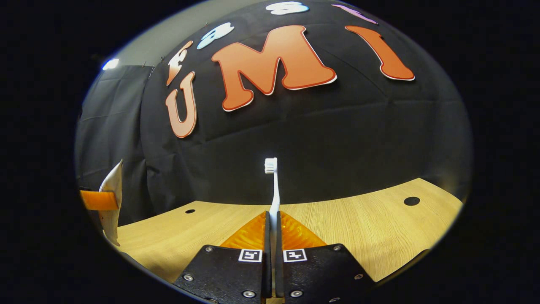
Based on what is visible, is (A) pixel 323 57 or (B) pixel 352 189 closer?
(A) pixel 323 57

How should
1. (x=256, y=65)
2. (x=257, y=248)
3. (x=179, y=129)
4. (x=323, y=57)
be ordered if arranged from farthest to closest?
(x=179, y=129) → (x=256, y=65) → (x=323, y=57) → (x=257, y=248)

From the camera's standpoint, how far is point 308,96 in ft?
1.033

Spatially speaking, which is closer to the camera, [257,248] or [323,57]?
[257,248]

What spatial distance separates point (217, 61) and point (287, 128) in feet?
1.261

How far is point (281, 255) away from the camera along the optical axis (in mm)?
65

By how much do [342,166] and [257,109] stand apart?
310 millimetres

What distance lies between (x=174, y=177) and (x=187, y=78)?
2.002ft

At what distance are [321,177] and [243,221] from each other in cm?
29.4

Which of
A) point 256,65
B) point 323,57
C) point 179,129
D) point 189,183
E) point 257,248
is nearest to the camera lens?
point 257,248

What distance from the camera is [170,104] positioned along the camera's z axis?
0.511 metres

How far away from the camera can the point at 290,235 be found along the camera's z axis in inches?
3.66

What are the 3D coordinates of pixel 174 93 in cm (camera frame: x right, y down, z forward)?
(-48.5, -35.2, 48.0)

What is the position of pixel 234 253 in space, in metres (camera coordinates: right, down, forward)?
(-0.022, 0.068, 0.060)

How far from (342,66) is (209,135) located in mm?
511

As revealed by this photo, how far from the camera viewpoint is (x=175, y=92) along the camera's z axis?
1.555 feet

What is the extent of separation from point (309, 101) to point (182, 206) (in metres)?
0.816

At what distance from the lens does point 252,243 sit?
80 mm

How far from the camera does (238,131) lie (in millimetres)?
424

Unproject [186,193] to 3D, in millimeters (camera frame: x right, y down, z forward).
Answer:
(-498, 256, 663)

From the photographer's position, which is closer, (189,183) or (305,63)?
(305,63)

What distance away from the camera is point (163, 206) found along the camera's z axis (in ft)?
1.920

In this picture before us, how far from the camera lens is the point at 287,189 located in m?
0.439
